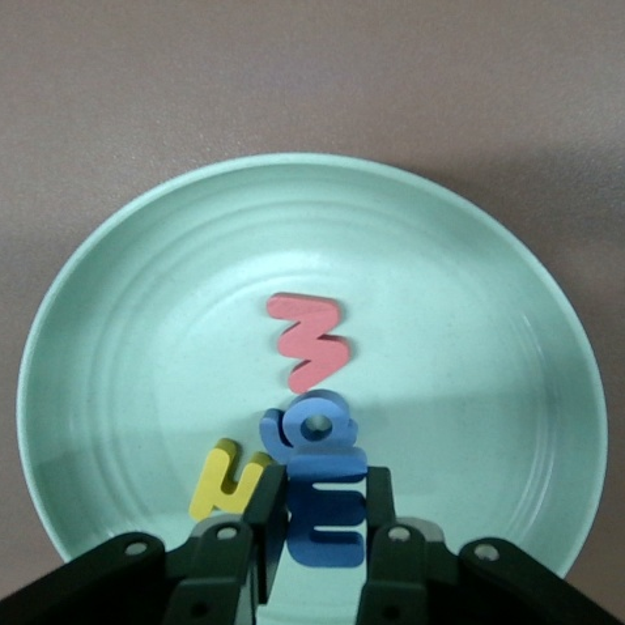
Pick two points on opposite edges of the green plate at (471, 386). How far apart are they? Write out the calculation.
Physical size ≈ 18.5 cm
Edges: (25, 350), (597, 369)
Size in the image = √((597 − 25)² + (369 − 350)²) = 572 px
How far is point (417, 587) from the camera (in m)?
0.09
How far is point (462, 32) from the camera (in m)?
0.16
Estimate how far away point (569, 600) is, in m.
0.10
